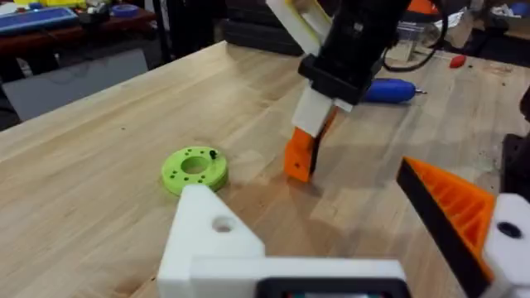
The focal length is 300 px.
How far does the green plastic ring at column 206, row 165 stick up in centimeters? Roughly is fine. 2 centimetres
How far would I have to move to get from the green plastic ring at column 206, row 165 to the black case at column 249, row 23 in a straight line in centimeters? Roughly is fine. 52 centimetres
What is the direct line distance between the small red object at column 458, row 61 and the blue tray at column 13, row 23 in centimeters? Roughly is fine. 156 centimetres
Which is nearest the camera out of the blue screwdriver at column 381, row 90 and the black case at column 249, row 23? the blue screwdriver
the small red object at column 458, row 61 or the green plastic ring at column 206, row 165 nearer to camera the green plastic ring
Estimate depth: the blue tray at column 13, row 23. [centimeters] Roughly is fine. 119 centimetres
